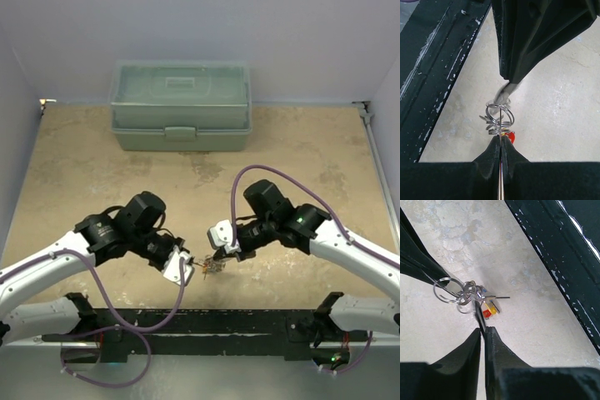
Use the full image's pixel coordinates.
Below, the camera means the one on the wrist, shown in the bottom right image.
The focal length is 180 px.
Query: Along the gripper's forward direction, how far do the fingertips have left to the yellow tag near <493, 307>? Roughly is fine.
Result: Approximately 10 cm.
